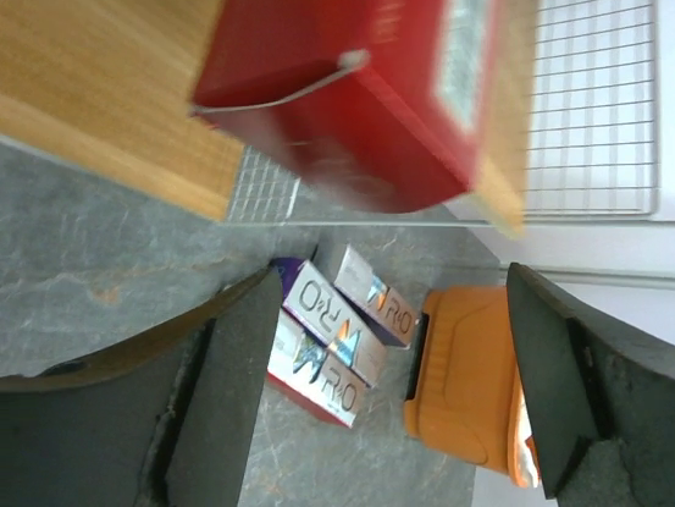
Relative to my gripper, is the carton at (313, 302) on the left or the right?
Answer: left
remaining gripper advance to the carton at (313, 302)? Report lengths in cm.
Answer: 14.1
